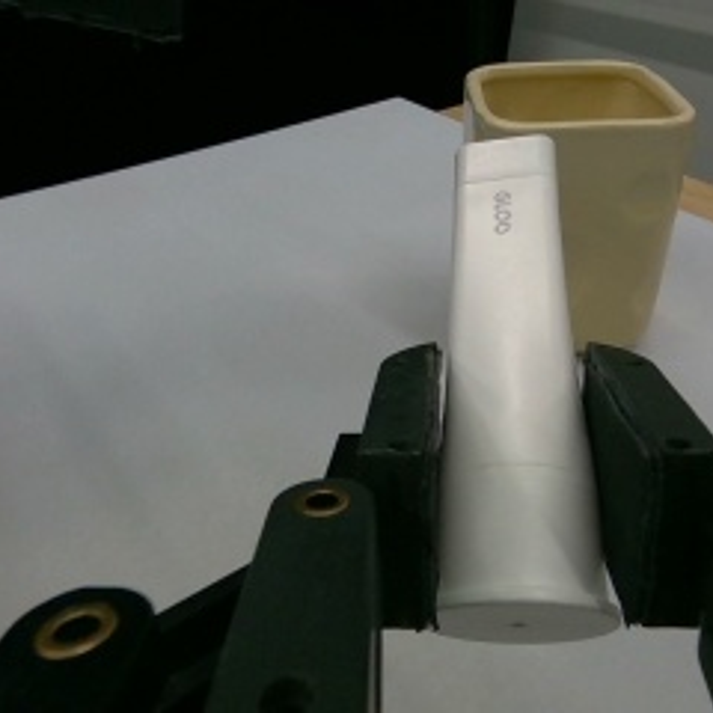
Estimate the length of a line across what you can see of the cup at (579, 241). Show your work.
Actual size: about 12.7 cm
Endpoints: (579, 60), (579, 346)
Size in pixels = 346 - 60 = 286 px
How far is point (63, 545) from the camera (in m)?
0.218
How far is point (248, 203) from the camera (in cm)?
42.6
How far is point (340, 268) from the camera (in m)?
0.361
